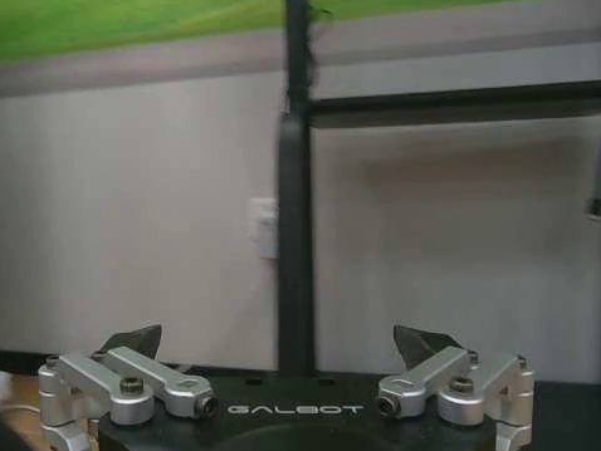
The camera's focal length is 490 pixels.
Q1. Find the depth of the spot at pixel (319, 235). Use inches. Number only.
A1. 40.0

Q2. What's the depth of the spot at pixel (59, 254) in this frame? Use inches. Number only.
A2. 44.3

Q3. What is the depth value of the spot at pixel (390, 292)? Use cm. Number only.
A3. 100.8

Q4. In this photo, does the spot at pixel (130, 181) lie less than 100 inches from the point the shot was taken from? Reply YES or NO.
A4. YES.

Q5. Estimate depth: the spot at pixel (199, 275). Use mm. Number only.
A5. 1073

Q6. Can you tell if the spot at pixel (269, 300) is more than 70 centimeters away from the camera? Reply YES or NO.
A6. YES.

